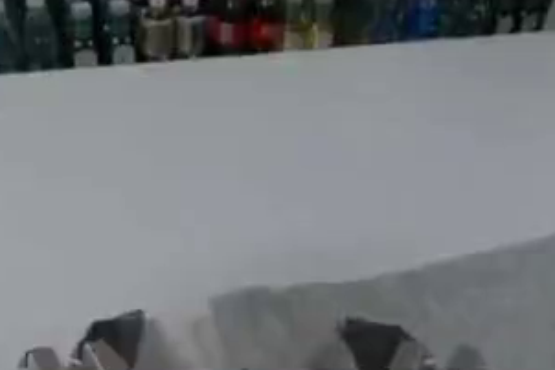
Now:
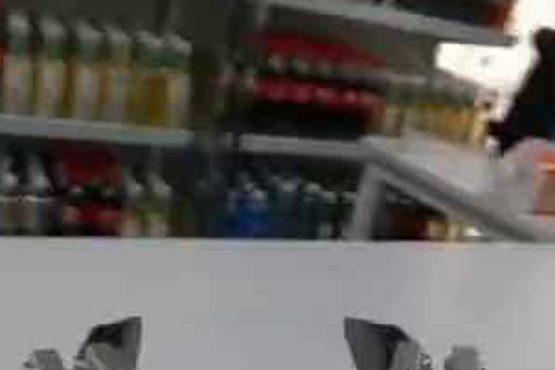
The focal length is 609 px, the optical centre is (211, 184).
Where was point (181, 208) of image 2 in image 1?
[346, 13]
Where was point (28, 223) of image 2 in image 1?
[181, 46]
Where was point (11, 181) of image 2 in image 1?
[160, 1]
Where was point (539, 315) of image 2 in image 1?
out of view
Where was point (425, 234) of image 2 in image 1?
out of view
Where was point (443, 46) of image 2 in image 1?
out of view
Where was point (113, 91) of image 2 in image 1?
out of view
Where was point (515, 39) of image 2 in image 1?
out of view
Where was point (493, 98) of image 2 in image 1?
out of view
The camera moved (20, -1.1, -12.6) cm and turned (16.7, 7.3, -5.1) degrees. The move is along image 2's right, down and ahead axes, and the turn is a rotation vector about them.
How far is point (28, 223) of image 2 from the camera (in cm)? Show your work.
Same point in image 1: (181, 46)
Lens distortion: small
Corrected for the turn = (181, 46) rotated by (-16.7, -7.3, 5.1) degrees = (108, 220)
Parallax in x = 108 - 28 = 80 px
Pixels from centre = 108 - 211 = -103 px
Depth = (focal length * move right - pixels from centre * move ahead) / parallax = (609 * 20 - (-103) * (-12.6)) / 80 = (12180 - 1297.8) / 80 = 10882.2 / 80 = 136.0 cm
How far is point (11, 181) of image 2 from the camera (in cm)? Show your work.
Same point in image 1: (160, 1)
Lens distortion: small
Corrected for the turn = (160, 1) rotated by (-16.7, -7.3, 5.1) degrees = (93, 175)
Parallax in x = 93 - 11 = 82 px
Pixels from centre = 93 - 211 = -118 px
Depth = (focal length * move right - pixels from centre * move ahead) / parallax = (609 * 20 - (-118) * (-12.6)) / 82 = (12180 - 1486.8) / 82 = 10693.2 / 82 = 130.4 cm
